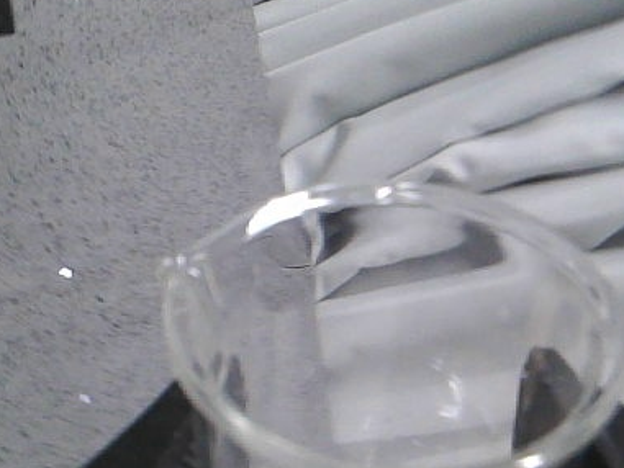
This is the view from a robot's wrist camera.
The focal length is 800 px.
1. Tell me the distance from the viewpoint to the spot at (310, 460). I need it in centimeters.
That's 6.2 cm.
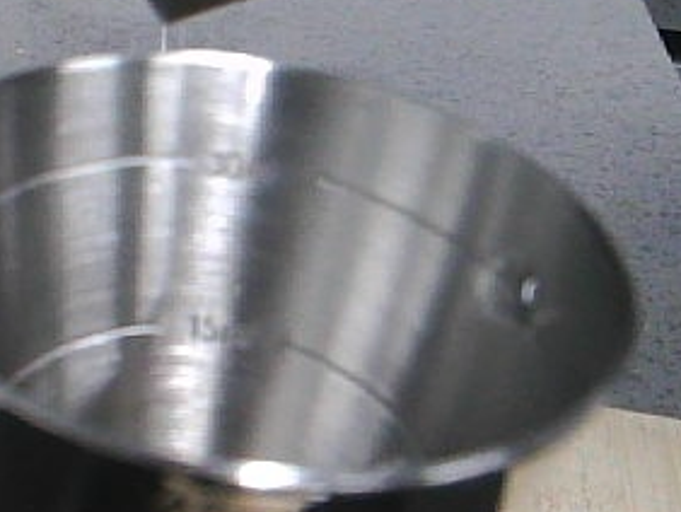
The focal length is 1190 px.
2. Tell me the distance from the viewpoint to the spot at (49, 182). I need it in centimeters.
That's 9.3 cm.
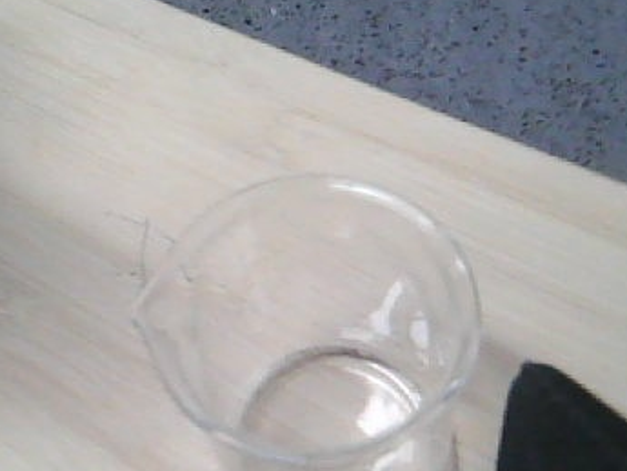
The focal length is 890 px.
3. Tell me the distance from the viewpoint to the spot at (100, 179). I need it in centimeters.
That's 22.7 cm.
